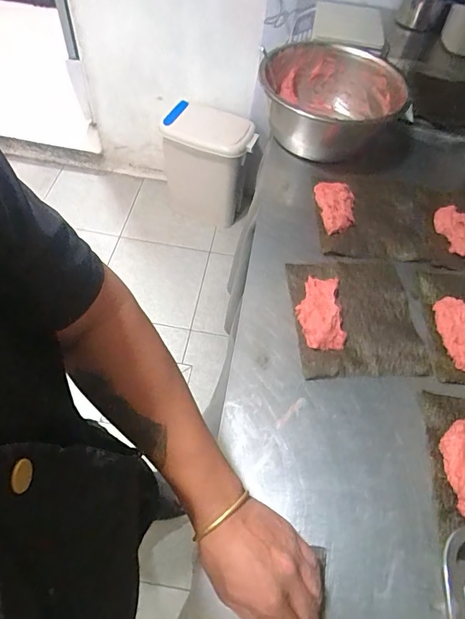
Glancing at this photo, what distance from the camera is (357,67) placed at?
33.89 inches

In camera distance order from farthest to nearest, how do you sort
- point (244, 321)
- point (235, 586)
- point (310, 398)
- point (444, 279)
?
point (444, 279) → point (244, 321) → point (310, 398) → point (235, 586)

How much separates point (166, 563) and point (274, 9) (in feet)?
5.131

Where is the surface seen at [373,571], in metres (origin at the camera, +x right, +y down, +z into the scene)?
(0.153, 0.283, 0.442)

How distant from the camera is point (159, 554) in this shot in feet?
3.585

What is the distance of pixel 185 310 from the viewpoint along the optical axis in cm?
152.5

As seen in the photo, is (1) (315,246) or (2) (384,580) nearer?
(2) (384,580)

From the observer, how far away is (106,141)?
176.8cm

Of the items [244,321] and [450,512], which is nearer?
[450,512]

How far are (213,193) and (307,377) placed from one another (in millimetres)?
1227

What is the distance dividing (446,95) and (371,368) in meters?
0.830

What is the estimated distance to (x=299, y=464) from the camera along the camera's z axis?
0.499 m

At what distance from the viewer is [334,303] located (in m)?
0.610

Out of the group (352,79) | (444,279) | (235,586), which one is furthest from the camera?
(352,79)

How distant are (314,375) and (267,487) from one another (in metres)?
0.163

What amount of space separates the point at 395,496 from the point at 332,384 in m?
0.152

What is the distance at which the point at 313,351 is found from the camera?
0.587 m

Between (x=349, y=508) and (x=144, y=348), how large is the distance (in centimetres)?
31.1

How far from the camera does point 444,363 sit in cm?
58.6

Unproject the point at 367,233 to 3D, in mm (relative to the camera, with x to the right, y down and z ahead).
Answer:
(232, -131, 701)

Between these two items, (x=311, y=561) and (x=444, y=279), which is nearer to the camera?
(x=311, y=561)

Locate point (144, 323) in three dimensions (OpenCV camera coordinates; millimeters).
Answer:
(-81, 12, 378)

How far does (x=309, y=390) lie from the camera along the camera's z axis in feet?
1.815
